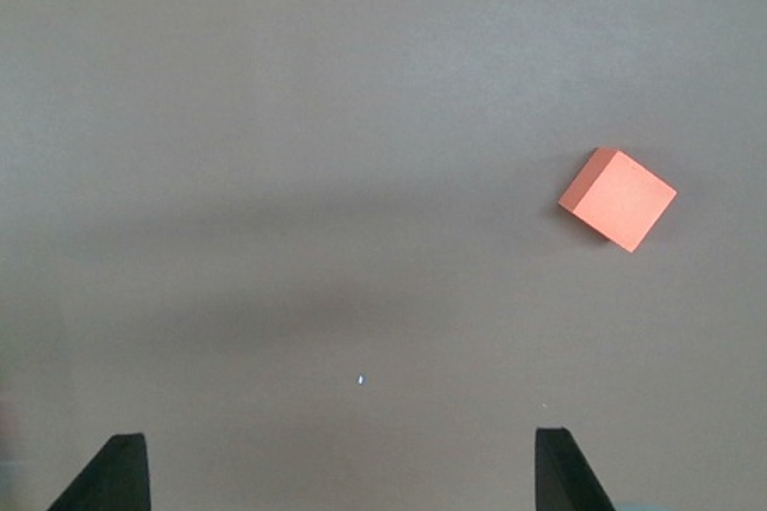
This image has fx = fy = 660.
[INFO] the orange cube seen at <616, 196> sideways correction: right by 0.20 metres
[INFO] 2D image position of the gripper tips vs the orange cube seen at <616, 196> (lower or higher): lower
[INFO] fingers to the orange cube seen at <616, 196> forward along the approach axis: 0.37 metres
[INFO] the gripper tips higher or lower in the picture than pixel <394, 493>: higher
